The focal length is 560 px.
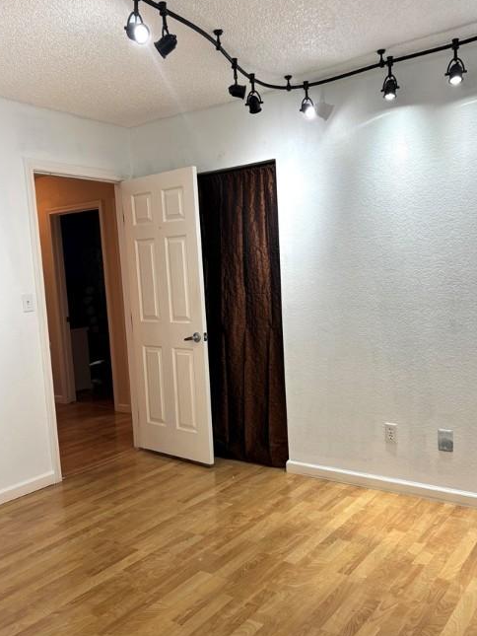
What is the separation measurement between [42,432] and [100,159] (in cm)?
206

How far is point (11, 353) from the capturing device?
372 centimetres

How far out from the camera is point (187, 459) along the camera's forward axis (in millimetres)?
4199

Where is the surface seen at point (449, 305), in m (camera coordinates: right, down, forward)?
(1.20, -0.07, 3.15)

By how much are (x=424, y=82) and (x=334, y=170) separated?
2.29ft

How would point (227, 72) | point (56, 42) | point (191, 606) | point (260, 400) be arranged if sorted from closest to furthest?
1. point (191, 606)
2. point (56, 42)
3. point (227, 72)
4. point (260, 400)

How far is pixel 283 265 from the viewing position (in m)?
3.79

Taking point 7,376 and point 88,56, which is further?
point 7,376

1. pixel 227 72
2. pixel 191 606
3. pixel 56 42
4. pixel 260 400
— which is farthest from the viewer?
pixel 260 400

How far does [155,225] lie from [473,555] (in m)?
2.98

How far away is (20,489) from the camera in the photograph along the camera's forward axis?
372 cm

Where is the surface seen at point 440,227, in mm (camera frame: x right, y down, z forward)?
(1139, -512, 3151)

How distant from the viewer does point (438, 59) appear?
3.10 meters

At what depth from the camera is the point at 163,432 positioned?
4347 millimetres

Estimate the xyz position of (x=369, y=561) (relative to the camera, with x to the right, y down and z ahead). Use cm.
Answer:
(63, 117, 266)

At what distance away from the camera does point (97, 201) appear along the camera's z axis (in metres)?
5.73

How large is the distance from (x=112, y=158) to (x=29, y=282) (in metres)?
1.24

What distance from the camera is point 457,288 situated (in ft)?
10.2

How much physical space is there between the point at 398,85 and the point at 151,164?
6.64 ft

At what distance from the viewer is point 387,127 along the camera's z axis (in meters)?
3.30

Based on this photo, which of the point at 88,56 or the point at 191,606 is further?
the point at 88,56

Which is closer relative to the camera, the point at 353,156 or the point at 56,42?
the point at 56,42

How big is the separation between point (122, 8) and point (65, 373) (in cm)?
462
